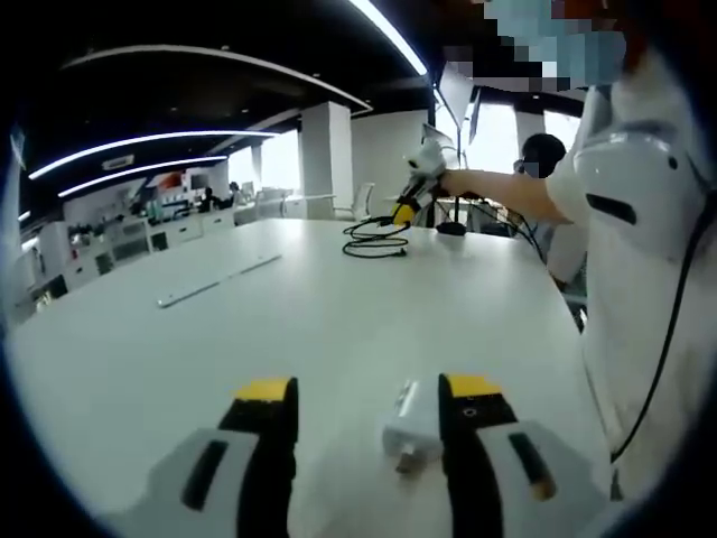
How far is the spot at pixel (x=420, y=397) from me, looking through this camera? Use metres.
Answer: 0.12 m
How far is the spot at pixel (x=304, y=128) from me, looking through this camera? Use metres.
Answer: 3.97 m
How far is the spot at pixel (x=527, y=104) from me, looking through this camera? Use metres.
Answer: 2.78 m
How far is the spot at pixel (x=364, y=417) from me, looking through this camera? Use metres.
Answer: 0.15 m
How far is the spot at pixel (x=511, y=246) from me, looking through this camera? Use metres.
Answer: 0.56 m
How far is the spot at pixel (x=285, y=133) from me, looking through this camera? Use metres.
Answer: 4.81 m
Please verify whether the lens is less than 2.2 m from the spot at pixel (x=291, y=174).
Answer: no
